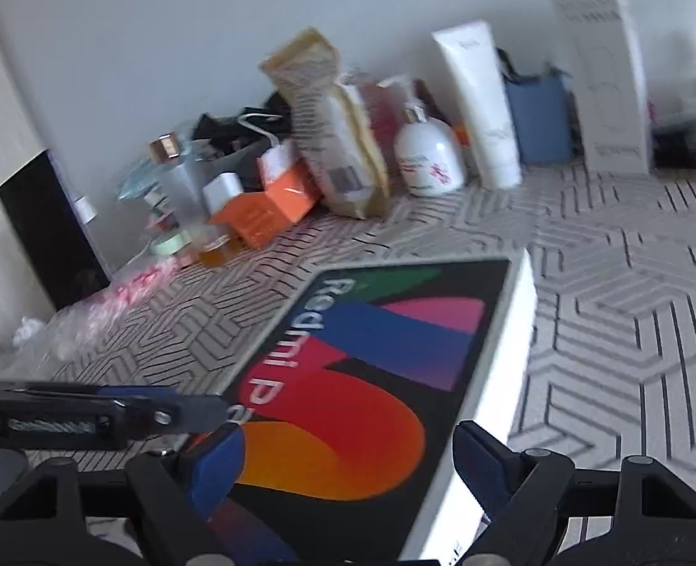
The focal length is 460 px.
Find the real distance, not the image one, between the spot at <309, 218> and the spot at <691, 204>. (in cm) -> About 46.4 cm
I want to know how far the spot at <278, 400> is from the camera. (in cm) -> About 27.0 cm
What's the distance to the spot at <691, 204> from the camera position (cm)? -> About 35.2 cm
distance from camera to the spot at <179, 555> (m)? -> About 0.054 m
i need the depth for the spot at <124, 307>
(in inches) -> About 22.8 in
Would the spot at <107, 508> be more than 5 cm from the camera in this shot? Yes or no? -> Yes
